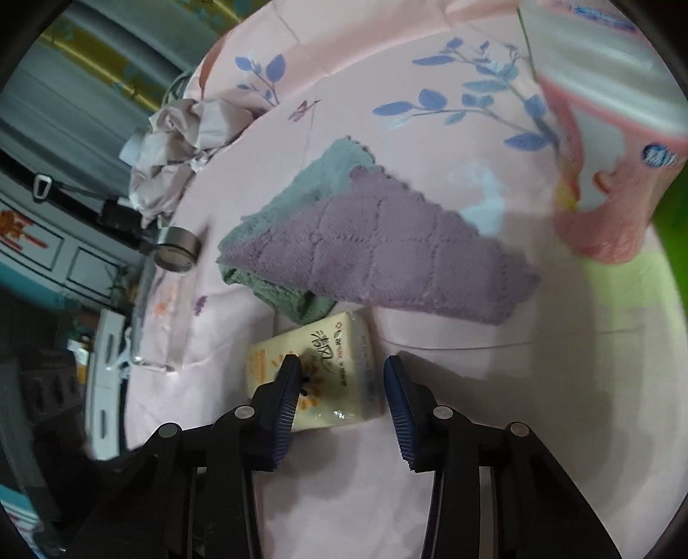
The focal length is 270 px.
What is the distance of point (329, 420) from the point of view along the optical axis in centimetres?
11.0

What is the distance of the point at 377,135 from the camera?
0.627ft

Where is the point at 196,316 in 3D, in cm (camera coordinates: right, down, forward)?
(-15.2, 2.4, 24.8)

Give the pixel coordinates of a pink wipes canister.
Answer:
[610,172]

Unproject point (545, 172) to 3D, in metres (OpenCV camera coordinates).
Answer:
(0.116, -0.069, 0.105)

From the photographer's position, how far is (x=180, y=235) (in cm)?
26.7

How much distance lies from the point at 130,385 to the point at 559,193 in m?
0.557

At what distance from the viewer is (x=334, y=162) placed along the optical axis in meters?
0.204

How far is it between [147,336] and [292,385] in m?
0.347

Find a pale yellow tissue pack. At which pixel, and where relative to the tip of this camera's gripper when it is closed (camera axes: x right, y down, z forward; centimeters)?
[344, 344], offset (0.0, -1.5, -1.5)

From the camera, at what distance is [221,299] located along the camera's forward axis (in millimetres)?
228

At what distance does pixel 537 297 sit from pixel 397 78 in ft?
0.887

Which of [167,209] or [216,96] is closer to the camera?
[216,96]

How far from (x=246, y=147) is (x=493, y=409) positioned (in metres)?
0.438

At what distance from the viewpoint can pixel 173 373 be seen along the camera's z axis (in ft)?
0.790

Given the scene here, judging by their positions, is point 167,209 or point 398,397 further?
point 167,209

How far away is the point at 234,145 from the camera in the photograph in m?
0.394

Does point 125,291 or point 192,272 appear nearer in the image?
point 192,272

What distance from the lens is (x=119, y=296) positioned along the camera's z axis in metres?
1.593

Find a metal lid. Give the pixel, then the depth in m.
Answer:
(176,249), 0.266 m
